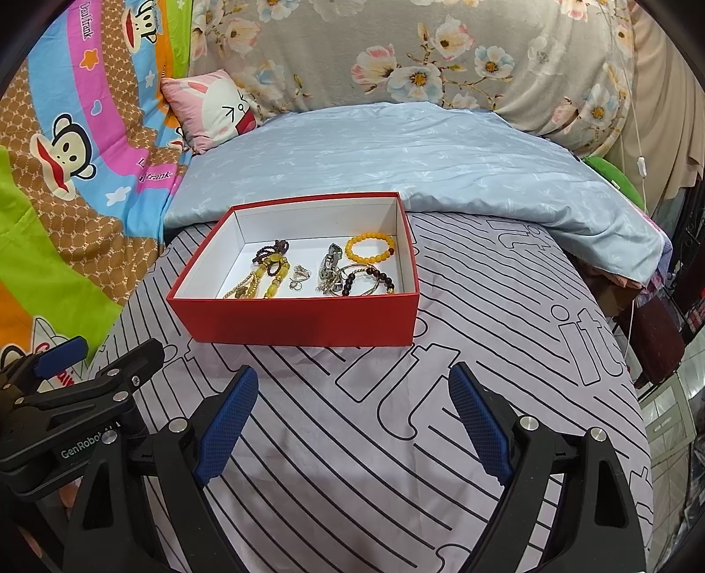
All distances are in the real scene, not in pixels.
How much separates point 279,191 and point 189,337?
0.28 metres

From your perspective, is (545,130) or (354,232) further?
(545,130)

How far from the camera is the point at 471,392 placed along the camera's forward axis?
0.09 metres

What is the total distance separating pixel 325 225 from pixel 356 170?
0.569ft

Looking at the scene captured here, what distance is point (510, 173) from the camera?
0.46 m

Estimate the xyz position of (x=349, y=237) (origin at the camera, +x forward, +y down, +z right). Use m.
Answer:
(0.369, -0.081, -0.007)

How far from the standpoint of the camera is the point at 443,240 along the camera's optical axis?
1.143 ft

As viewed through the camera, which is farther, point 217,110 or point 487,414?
point 217,110

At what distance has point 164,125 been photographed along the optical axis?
0.59m

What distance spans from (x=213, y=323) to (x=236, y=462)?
0.13 metres

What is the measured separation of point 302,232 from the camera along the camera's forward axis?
368mm

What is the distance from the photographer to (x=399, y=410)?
20.2 centimetres

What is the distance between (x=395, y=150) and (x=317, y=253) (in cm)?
36.0

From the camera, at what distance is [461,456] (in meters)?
0.17

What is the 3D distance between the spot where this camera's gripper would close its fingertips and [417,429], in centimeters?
10.2

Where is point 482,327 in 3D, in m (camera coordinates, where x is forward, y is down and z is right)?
(0.248, 0.030, 0.127)

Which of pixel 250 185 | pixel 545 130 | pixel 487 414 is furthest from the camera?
pixel 545 130

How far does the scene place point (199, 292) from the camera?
0.27 m

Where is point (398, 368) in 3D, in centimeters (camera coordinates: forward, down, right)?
(22.8, 6.2, 3.9)

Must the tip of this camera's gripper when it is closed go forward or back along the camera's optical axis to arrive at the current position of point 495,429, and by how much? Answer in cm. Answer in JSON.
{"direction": "back", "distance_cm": 6.2}

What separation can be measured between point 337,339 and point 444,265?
0.529 ft

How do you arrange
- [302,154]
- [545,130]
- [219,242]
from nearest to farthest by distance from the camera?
[219,242], [302,154], [545,130]

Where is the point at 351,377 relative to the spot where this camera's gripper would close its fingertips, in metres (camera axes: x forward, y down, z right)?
(0.096, 0.032, -0.003)

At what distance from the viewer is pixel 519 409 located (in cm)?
18.5

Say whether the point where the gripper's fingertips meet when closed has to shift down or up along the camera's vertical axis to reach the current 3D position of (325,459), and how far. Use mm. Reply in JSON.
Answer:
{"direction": "down", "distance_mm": 86}

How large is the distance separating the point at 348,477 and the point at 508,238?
14.35 inches

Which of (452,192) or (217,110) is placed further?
(217,110)
